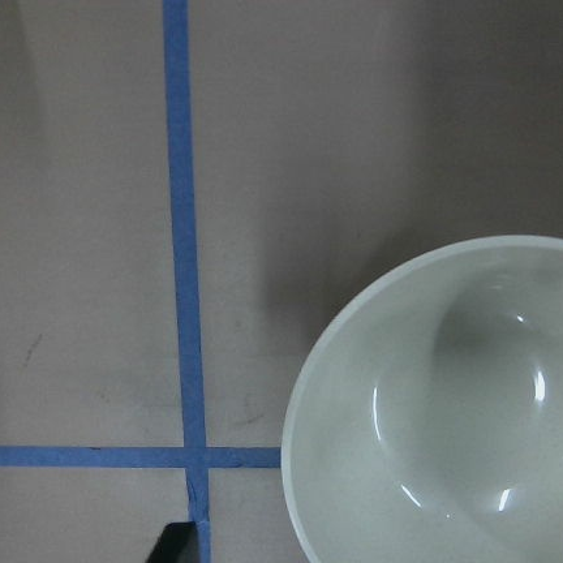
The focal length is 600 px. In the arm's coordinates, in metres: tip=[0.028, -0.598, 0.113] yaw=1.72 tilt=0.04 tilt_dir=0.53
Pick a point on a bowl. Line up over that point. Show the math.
Bowl: at (514, 385)
Going straight down, the gripper lands at: (360, 410)
Gap right in the image ~ 0.069 m
Gap up in the image ~ 0.009 m
Image right, in the arm's axes = (cos(yaw), sin(yaw)) = (cos(1.72), sin(1.72)) = (-0.149, 0.989)
Image up, in the arm's axes = (-sin(yaw), cos(yaw)) = (-0.989, -0.149)
Move = gap right * image right + gap up * image up = 0.069 * (-0.149, 0.989) + 0.009 * (-0.989, -0.149) = (-0.019, 0.067) m
New position = tip + move = (0.028, -0.598) + (-0.019, 0.067) = (0.009, -0.531) m
Distance to move = sqrt((-0.019)**2 + 0.067**2) = 0.070 m
Lined up to begin with (within 0.02 m)? 0.070 >= 0.02, so no
